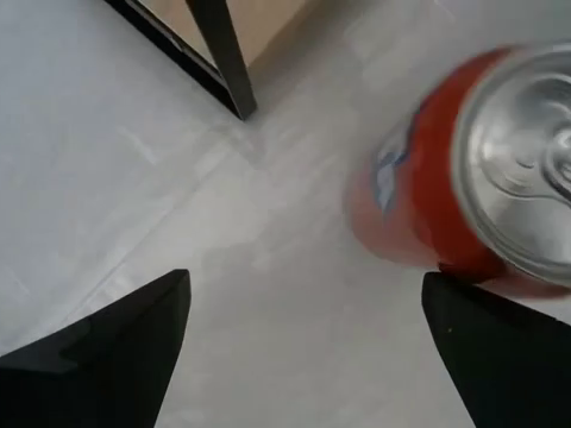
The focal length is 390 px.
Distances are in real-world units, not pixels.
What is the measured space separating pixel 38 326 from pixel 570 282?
0.232 meters

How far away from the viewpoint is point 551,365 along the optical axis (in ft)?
0.214

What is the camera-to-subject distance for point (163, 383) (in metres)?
0.087

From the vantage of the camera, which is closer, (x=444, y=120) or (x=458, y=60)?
(x=444, y=120)

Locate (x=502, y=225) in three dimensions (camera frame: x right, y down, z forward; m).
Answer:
(0.046, 0.002, 0.084)

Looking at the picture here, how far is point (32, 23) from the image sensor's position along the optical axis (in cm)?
20.7

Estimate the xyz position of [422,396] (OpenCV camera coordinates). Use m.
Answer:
(0.072, 0.095, 0.202)

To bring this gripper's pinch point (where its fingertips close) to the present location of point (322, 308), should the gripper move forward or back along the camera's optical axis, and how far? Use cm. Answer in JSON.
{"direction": "forward", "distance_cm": 9.3}

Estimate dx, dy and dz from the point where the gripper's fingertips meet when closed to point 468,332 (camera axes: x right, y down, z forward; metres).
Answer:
(0.035, 0.007, -0.022)

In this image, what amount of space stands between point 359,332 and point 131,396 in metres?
0.150

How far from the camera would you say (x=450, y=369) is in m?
0.096

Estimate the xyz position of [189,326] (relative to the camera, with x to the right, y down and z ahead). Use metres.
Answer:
(-0.051, 0.060, 0.202)

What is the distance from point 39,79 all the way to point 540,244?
0.240 m

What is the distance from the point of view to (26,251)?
0.665 ft

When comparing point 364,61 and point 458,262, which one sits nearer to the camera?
point 458,262

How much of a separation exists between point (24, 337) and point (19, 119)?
0.391 feet

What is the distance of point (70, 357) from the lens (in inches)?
2.31

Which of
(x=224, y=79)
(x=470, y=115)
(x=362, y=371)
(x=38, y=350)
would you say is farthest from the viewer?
(x=362, y=371)

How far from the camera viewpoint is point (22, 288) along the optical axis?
0.202 meters

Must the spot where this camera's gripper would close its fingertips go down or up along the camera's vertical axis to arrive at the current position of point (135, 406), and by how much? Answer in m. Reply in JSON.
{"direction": "down", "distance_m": 0.017}

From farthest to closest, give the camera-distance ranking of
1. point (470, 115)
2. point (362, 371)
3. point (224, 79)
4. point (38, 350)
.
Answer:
point (362, 371)
point (224, 79)
point (470, 115)
point (38, 350)

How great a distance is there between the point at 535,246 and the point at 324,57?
157 mm

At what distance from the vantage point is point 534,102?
0.279 feet

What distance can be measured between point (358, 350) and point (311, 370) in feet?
0.089

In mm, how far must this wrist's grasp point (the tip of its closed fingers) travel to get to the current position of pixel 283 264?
94

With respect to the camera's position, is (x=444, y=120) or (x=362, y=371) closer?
(x=444, y=120)

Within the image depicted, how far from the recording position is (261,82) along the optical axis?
0.207m
